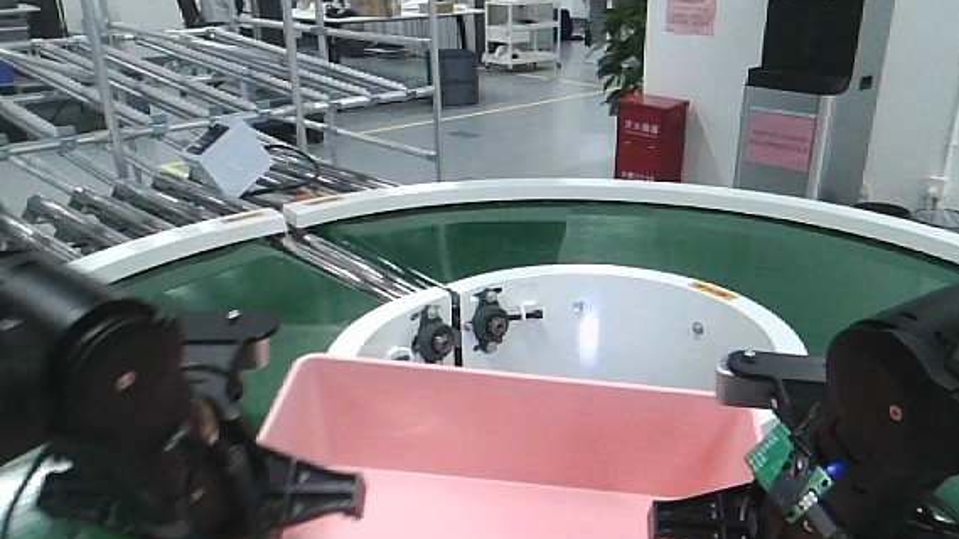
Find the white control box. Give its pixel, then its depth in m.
(223, 150), 1.992 m
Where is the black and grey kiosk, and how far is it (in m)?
(803, 125), 3.313 m
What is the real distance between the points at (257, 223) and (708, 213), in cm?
92.1
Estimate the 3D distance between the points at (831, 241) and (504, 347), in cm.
74.0
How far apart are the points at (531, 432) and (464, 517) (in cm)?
8.1
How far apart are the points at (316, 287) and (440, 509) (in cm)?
86.8
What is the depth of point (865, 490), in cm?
35.1
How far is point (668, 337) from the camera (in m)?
1.33
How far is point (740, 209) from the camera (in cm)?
173.2
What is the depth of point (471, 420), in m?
0.62
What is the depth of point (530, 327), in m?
1.37
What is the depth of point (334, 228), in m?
1.68
